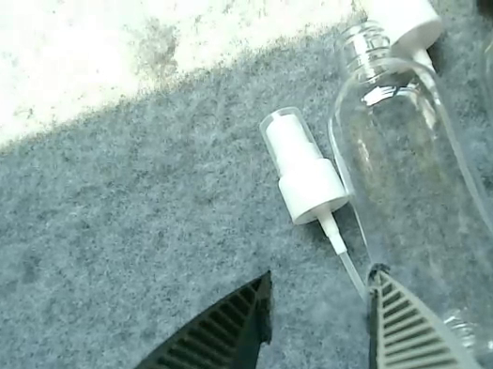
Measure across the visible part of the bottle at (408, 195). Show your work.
Real span ≈ 4.5 cm
Edges: (357, 215), (472, 171)
Span in pixels = √((472 - 357)² + (215 - 171)²) = 123 px
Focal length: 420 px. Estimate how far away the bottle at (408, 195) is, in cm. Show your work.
Depth = focal length · real span / span in pixels = 420 · 4.5 / 123 = 15.4 cm
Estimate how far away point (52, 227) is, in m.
0.198
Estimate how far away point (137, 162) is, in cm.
18.9
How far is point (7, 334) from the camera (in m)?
0.200
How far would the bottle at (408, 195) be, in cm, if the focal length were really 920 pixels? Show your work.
Depth = focal length · real span / span in pixels = 920 · 4.5 / 123 = 33.7 cm
